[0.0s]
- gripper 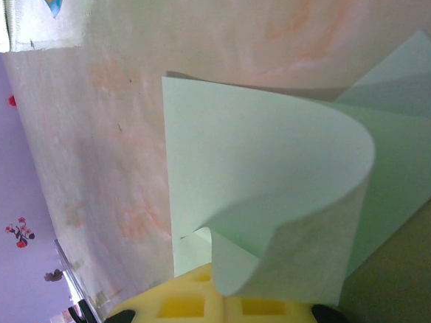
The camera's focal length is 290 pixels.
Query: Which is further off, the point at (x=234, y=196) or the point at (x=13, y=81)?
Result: point at (x=13, y=81)
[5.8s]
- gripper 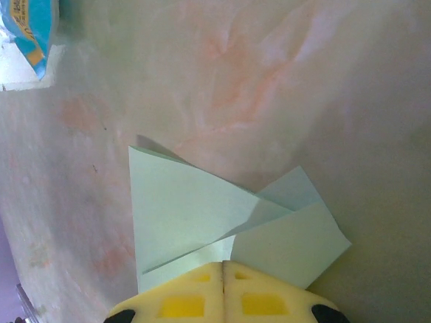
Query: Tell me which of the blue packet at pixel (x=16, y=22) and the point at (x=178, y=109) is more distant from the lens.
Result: blue packet at pixel (x=16, y=22)
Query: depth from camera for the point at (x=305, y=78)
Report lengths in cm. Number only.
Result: 6.1
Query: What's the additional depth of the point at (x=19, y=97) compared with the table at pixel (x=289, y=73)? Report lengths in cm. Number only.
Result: 17.0
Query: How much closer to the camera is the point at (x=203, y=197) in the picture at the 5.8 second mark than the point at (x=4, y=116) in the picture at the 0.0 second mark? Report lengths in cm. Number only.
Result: 46.1
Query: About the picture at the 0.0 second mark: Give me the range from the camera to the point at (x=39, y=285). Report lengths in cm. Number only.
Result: 65.8
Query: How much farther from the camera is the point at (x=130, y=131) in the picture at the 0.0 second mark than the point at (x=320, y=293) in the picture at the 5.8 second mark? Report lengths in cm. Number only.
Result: 6.0
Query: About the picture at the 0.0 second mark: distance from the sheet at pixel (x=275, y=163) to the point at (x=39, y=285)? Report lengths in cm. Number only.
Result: 77.9
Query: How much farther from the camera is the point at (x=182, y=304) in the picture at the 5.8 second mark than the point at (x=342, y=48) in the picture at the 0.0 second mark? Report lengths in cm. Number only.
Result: 2.3
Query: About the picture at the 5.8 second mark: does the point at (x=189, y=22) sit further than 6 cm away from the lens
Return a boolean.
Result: True
